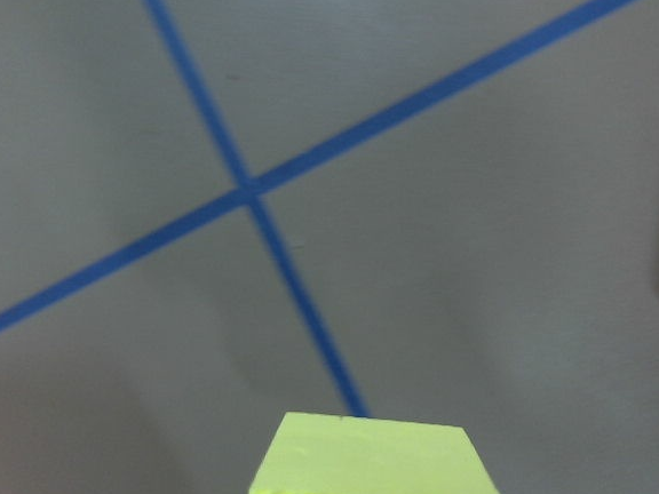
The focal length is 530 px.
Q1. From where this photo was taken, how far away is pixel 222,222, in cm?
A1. It's roughly 32.3 cm from the lens.

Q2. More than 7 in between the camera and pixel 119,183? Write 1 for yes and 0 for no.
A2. 1

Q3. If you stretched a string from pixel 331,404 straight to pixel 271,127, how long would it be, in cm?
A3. My estimate is 17.1 cm.

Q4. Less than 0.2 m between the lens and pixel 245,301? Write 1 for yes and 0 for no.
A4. 0

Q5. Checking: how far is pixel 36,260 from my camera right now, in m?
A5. The camera is 0.346 m from pixel 36,260.

